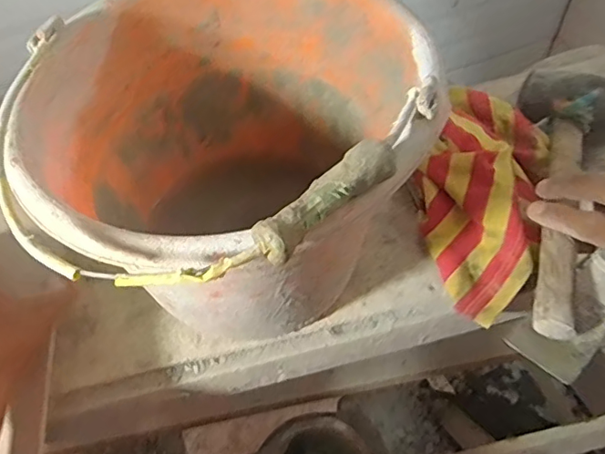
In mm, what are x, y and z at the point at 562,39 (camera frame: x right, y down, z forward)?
(538, -388, 1175)

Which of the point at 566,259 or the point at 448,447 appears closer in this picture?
the point at 566,259

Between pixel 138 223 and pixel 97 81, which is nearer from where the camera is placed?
pixel 97 81

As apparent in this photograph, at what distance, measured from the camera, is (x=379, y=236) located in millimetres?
511

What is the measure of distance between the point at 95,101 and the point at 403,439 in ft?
4.48

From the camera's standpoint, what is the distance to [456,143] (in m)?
0.49

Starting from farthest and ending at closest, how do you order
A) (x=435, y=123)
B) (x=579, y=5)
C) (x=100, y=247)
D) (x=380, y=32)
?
1. (x=579, y=5)
2. (x=380, y=32)
3. (x=435, y=123)
4. (x=100, y=247)

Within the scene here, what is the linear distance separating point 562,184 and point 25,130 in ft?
1.25

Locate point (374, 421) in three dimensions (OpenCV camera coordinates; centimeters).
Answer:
(20.2, 55.3, 156.2)

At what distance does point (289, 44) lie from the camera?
1.538ft

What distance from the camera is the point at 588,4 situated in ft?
3.63

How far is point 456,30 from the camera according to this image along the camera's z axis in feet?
3.29

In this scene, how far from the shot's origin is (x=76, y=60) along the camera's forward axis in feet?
1.27

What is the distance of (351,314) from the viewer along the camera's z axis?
459 millimetres

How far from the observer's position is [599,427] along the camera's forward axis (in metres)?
0.69

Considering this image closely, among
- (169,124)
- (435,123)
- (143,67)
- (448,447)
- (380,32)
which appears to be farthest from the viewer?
(448,447)

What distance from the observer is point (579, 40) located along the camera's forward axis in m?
1.15

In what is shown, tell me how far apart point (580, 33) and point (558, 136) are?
768 millimetres

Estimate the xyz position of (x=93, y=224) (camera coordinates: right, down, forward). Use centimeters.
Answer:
(-10.6, -0.1, 27.3)

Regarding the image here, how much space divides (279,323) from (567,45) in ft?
3.42

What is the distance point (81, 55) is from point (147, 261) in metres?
0.21

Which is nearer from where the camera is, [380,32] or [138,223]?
[380,32]

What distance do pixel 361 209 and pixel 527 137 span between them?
0.981 ft
